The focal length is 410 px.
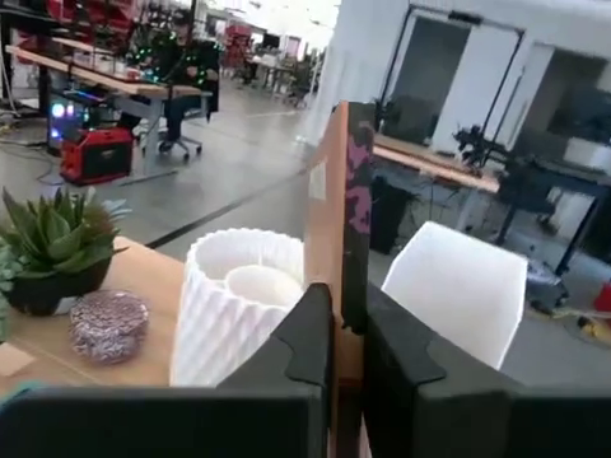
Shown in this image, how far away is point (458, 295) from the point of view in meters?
0.349

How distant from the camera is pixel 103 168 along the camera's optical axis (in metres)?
3.076

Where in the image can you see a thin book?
(343, 191)

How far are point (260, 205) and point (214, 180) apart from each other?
1.848 feet

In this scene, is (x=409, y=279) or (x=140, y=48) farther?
(x=140, y=48)

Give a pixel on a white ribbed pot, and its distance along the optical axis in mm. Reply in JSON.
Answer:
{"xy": [238, 305], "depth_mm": 258}

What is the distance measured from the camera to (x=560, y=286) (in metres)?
3.138

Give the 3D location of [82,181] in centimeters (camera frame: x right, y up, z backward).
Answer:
(-159.4, 34.0, -294.0)

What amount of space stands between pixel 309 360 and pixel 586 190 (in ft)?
11.393

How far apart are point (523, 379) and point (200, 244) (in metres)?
2.419

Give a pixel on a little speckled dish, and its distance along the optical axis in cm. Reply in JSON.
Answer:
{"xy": [107, 323], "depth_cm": 32.8}

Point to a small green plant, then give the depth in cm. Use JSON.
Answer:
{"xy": [47, 248], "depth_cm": 33.2}

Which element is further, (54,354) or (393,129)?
(393,129)

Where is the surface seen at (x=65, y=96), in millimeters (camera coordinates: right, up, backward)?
(-1861, 1031, -3187)

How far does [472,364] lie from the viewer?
0.063 m

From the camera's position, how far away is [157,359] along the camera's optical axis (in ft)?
1.182

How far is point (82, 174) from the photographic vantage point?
9.592ft

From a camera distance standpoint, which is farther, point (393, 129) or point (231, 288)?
point (393, 129)

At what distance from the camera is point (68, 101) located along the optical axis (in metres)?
3.206

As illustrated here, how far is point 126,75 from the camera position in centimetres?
309.1

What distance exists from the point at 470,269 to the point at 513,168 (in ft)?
10.496
